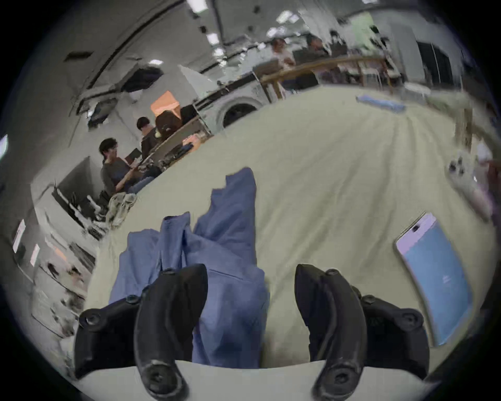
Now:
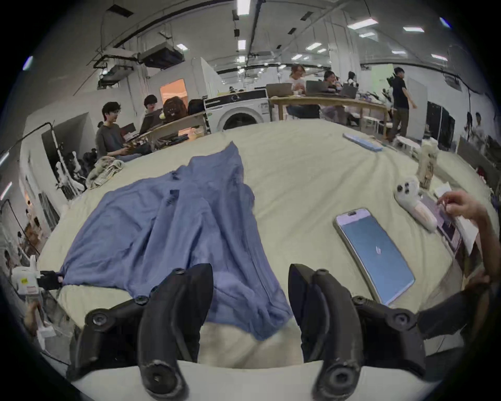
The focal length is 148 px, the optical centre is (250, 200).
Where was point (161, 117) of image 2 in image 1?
[157, 135]
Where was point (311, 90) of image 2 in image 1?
[300, 59]
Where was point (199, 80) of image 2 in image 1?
[185, 85]
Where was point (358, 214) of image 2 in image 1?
[421, 227]
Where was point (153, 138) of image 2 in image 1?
[158, 157]
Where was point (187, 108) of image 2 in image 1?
[181, 118]
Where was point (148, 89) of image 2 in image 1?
[139, 112]
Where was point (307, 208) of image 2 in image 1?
[356, 230]
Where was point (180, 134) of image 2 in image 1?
[184, 143]
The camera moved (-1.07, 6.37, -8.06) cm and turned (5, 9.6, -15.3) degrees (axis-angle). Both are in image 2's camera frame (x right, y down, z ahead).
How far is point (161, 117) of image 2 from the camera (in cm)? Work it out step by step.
Match in image 1: (157, 135)
Lens distortion: too large to triangulate
Estimated depth ≈ 118.3 cm
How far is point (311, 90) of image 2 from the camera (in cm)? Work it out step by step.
Match in image 1: (300, 59)
Lens distortion: too large to triangulate
Estimated depth ≈ 133.7 cm
